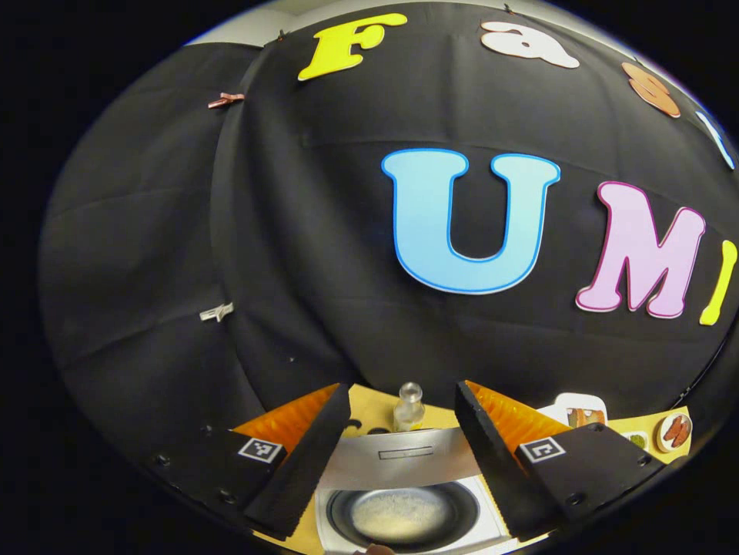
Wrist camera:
How far apart are point (403, 400) and point (380, 240) in real space, point to point?
A: 35 centimeters B: 18 centimeters C: 67 centimeters D: 10 centimeters
A: 35 centimeters

Are the camera and point (298, 422) separated by more than 20 centimeters?
A: Yes B: No
B: No

Can you tell how far the small bottle at (409, 405) is from the camera?
A: 39 centimeters B: 22 centimeters
A: 39 centimeters

Give an estimate of the distance between the small bottle at (409, 405) and point (275, 388).
A: 74 centimeters B: 50 centimeters C: 34 centimeters D: 23 centimeters
B: 50 centimeters

How far from point (202, 317) is point (392, 110)?
A: 7 centimeters B: 16 centimeters C: 34 centimeters D: 73 centimeters
D: 73 centimeters

hey which is further back, point (202, 317) or point (392, 110)
A: point (392, 110) B: point (202, 317)
B: point (202, 317)

what is distance of point (403, 400) to the camera
A: 8 centimeters B: 39 centimeters C: 83 centimeters D: 18 centimeters
B: 39 centimeters

